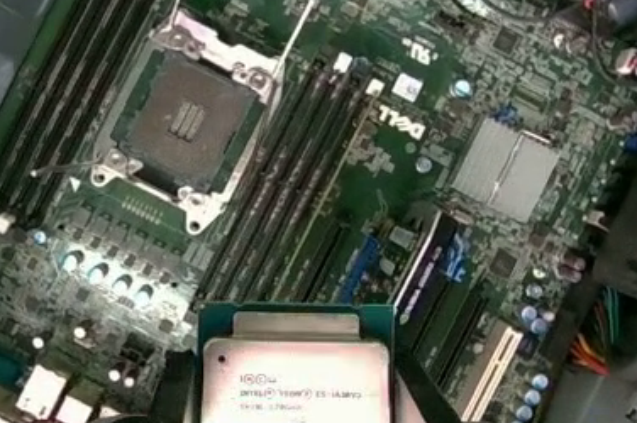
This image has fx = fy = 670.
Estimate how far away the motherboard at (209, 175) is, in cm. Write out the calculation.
Actual span ≈ 30.8 cm
Opposite edges: (15, 78), (543, 341)
Apparent span = √((543 − 15)² + (341 − 78)²) = 590 px
Depth = focal length × actual span / apparent span = 670 × 30.8 / 590 = 35.0 cm
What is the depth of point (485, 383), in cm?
33.8
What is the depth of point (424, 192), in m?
0.353
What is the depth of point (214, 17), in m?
0.353
